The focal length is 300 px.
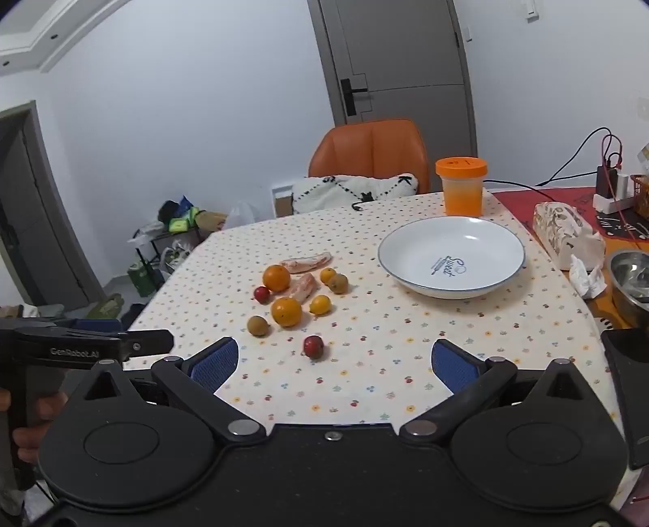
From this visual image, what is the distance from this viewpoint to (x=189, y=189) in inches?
76.43

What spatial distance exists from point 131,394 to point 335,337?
29.5 centimetres

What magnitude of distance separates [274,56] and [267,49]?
0.068 metres

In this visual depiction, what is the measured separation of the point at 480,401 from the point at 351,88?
1.864 meters

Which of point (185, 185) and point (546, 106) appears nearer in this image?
point (546, 106)

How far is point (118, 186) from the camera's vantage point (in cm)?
192.0

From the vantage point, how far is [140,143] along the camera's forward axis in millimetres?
1754

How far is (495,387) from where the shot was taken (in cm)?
7.0

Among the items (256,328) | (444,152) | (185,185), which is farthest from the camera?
(185,185)

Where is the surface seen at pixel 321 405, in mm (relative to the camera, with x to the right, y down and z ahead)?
(-11, 130, 267)

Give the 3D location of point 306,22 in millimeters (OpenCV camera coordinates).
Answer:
(-159, -1460, 1365)

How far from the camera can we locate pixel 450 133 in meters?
1.669

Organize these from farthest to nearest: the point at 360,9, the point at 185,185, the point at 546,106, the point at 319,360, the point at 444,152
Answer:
the point at 185,185 → the point at 444,152 → the point at 360,9 → the point at 546,106 → the point at 319,360

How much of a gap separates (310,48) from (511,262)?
5.721 ft

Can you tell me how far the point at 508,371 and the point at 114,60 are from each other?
8.725 feet

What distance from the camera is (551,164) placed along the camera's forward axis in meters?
0.934

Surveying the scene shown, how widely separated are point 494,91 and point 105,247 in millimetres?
3190

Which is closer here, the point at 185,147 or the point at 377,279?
the point at 377,279

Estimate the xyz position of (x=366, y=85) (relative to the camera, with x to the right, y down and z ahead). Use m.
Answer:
(0.197, -1.079, 1.558)

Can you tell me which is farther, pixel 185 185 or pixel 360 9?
pixel 185 185

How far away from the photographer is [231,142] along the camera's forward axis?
5.814ft

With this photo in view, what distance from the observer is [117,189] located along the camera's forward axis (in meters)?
1.937

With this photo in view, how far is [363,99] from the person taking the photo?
1.604 metres
